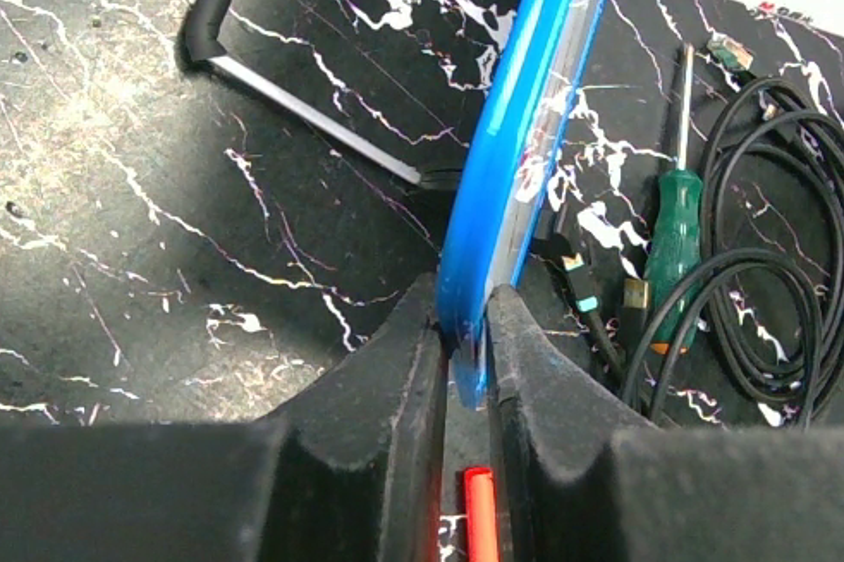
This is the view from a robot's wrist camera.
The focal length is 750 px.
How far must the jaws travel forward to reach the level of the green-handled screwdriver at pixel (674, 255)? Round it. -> 12 centimetres
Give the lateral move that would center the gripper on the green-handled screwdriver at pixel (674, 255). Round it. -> 10 centimetres to the right
